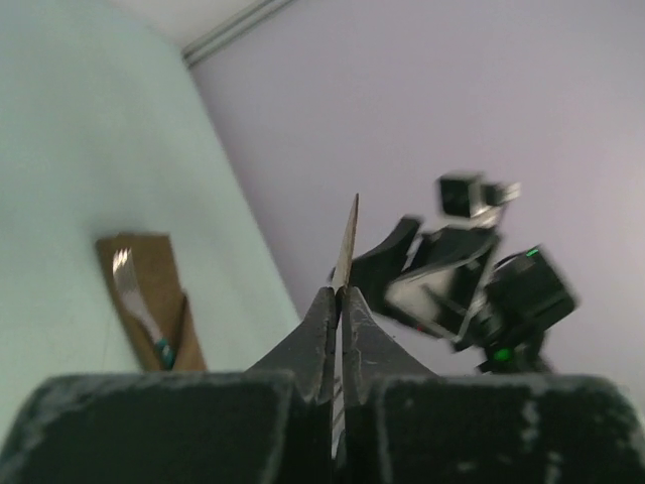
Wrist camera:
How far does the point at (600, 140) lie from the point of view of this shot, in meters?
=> About 0.713 meters
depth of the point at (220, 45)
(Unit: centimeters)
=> About 89.6 centimeters
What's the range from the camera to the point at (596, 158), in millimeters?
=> About 717 millimeters
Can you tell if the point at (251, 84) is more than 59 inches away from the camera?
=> Nope
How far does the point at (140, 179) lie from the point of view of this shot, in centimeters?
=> About 57.8 centimeters
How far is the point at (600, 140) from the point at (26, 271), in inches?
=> About 32.5 inches
